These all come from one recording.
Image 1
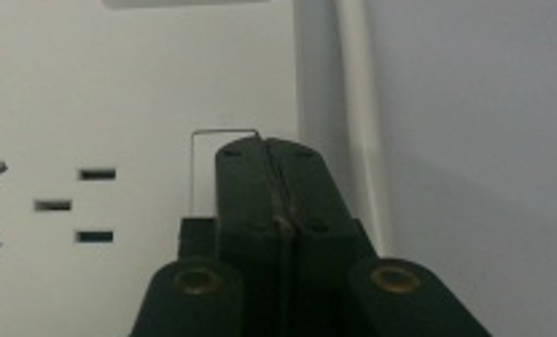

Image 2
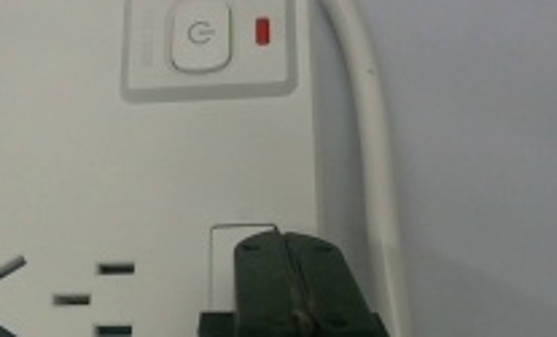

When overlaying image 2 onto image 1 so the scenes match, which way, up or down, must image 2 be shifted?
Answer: up
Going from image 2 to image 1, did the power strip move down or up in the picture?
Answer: up
